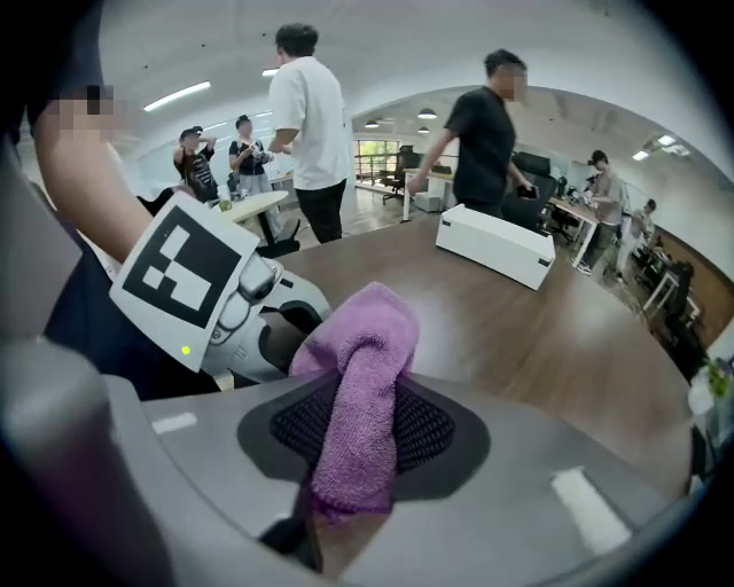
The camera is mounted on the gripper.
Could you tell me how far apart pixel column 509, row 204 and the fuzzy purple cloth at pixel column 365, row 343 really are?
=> The distance of pixel column 509, row 204 from the fuzzy purple cloth at pixel column 365, row 343 is about 1911 mm.
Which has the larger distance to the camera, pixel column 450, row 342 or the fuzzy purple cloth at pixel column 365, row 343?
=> Checking pixel column 450, row 342 against the fuzzy purple cloth at pixel column 365, row 343, the farther from the camera turns out to be pixel column 450, row 342.
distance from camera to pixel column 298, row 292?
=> The estimated depth of pixel column 298, row 292 from the camera is 158 mm.
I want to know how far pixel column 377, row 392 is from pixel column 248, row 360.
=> Measured point to point, pixel column 377, row 392 and pixel column 248, row 360 are 109 mm apart.
